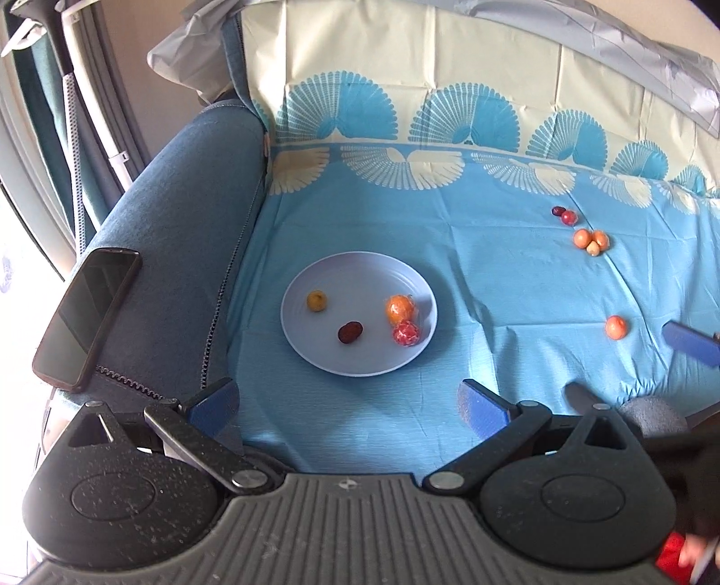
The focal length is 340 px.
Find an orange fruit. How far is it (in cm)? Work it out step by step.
Location: (398, 307)
Edge pixels: (386, 312), (414, 304)
Size in the image = √((414 − 386)² + (312 − 304)²) = 29 px
Physical size ≈ 3.6 cm
Distance = focal length × physical size / size in the image = 340 × 3.6 / 29 = 42.2 cm
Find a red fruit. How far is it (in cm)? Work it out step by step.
Location: (406, 334)
Edge pixels: (395, 326), (418, 341)
Size in the image = √((418 − 395)² + (341 − 326)²) = 27 px
Physical size ≈ 3.3 cm
Distance = focal length × physical size / size in the image = 340 × 3.3 / 27 = 41.6 cm
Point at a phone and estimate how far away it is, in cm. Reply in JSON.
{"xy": [68, 360], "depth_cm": 21.3}
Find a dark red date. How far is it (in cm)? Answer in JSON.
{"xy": [351, 330], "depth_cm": 40.2}
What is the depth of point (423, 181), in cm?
63.0
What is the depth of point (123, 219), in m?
0.34
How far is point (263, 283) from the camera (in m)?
0.47
